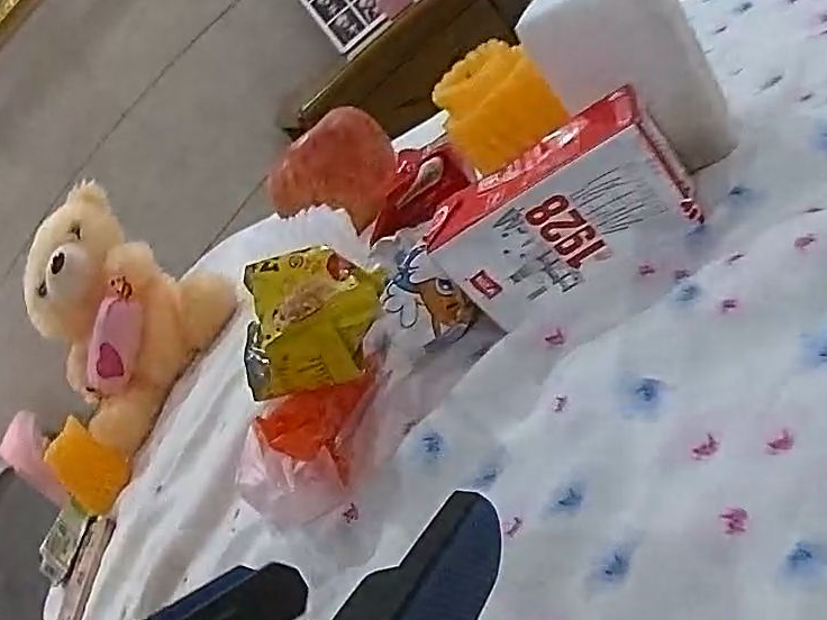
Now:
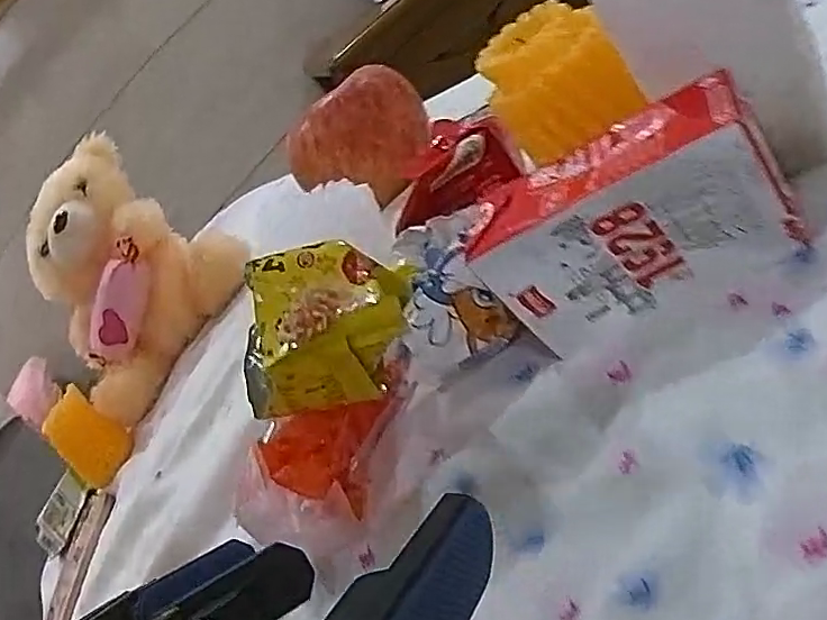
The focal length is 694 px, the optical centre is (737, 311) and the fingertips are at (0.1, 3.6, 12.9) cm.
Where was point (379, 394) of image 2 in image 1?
[361, 376]
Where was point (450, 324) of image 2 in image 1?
[417, 309]
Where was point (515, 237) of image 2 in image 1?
[466, 229]
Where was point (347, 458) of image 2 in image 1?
[334, 432]
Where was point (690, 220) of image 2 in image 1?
[605, 208]
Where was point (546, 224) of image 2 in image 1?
[490, 217]
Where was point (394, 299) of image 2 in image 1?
[371, 288]
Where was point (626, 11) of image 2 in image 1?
[548, 44]
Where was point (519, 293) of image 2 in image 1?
[472, 277]
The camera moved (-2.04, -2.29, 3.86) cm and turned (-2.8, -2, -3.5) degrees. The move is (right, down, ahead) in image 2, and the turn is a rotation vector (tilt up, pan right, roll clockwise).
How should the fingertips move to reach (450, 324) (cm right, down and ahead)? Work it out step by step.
In image 1: (417, 309)
Lens distortion: significant, but it mostly cancels in the depth
Corrected for the turn = (417, 309) rotated by (2.8, 2, 3.5) degrees = (447, 257)
Disparity in y = 257 - 324 = -67 px
Pixels from centre = 257 - 311 = -54 px
Depth = (focal length * move down - pixels from centre * move ahead) / disparity = (694 * (-2.29) - (-54) * 3.86) / (-67) = (-1589.26 - (-208.44)) / (-67) = -1380.82 / (-67) = 20.6 cm
Right of the camera ≈ -9.1 cm
Down from the camera ≈ 0.4 cm
From the fingertips = (right, down, depth) - fingertips = (-9.1, 0.4, 20.6) - (0.1, 3.6, 12.9) = (-9.2, -3.2, 7.7) cm
Would closing now pinch that exact spot? no
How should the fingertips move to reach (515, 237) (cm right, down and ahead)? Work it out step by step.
In image 1: (466, 229)
Lens distortion: too large to triangulate
Estimated depth ≈ 17.7 cm
Right of the camera ≈ -5.9 cm
Down from the camera ≈ -2.0 cm
From the fingertips = (right, down, depth) - fingertips = (-5.9, -2.0, 17.7) - (0.1, 3.6, 12.9) = (-6.0, -5.6, 4.8) cm
Would closing now pinch that exact spot? no
